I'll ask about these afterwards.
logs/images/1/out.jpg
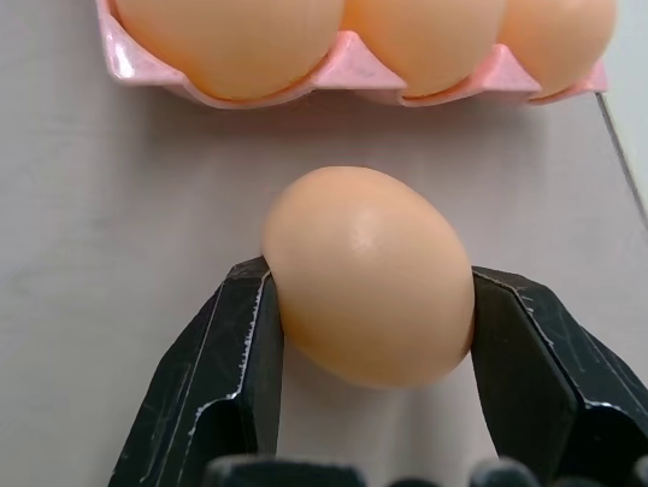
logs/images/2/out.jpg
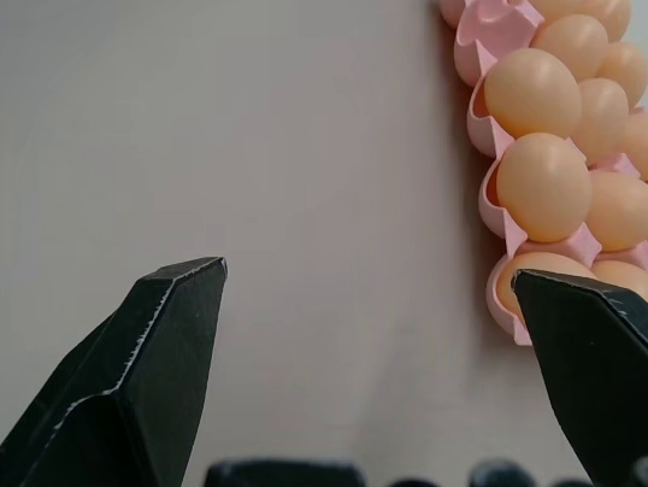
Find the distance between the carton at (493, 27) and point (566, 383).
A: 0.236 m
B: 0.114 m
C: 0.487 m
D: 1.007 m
A
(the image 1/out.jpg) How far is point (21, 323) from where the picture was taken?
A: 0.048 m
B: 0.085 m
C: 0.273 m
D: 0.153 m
B
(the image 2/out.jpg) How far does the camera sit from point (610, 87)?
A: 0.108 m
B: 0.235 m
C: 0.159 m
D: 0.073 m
B
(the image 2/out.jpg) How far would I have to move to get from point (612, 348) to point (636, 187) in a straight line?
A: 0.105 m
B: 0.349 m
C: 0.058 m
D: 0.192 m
D
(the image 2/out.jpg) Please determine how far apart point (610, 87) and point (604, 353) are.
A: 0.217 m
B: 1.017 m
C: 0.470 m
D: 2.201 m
A
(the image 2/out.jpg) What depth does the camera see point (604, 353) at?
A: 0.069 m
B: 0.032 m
A
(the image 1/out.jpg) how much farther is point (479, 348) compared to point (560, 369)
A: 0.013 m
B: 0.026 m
B
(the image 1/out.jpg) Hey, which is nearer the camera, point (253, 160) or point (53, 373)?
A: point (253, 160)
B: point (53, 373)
B
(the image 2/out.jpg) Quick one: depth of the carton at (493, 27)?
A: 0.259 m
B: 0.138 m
A
